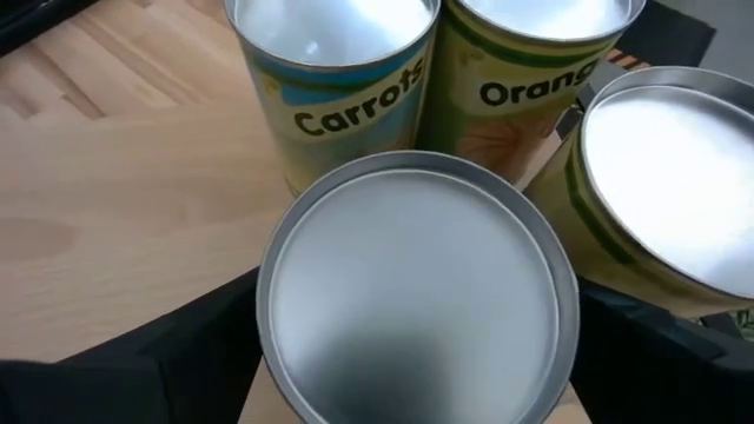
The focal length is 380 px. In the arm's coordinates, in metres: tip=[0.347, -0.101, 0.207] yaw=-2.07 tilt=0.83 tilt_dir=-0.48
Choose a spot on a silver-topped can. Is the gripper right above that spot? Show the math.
Silver-topped can: pixel (418, 289)
Going straight down, the gripper lands at: (411, 278)
Error right in the image ≈ 0.000 m
Error up in the image ≈ -0.009 m
Image right, in the arm's axes = (cos(yaw), sin(yaw)) = (cos(-2.07), sin(-2.07)) = (-0.479, -0.878)
Image up, in the arm's axes = (-sin(yaw), cos(yaw)) = (0.878, -0.479)
Move = error right × image right + error up × image up = 0.000 × (-0.479, -0.878) + (-0.009) × (0.878, -0.479) = (-0.008, 0.004) m
Goal = tip + move = (0.347, -0.101) + (-0.008, 0.004) = (0.339, -0.097) m
Length of the move = √((-0.008)² + 0.004²) = 0.009 m
Lined up (within 0.02 m)? 0.009 < 0.02, so yes
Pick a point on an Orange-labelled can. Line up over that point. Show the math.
Orange-labelled can: pixel (536, 71)
Going straight down, the gripper lands at: (411, 278)
Error right in the image ≈ 0.044 m
Error up in the image ≈ 0.068 m
Image right, in the arm's axes = (cos(yaw), sin(yaw)) = (cos(-2.07), sin(-2.07)) = (-0.479, -0.878)
Image up, in the arm's axes = (-sin(yaw), cos(yaw)) = (0.878, -0.479)
Move = error right × image right + error up × image up = 0.044 × (-0.479, -0.878) + 0.068 × (0.878, -0.479) = (0.039, -0.071) m
Goal = tip + move = (0.347, -0.101) + (0.039, -0.071) = (0.386, -0.172) m
Length of the move = √(0.039² + (-0.071)²) = 0.081 m
Already lined up (within 0.02 m)? 0.081 ≥ 0.02, so no
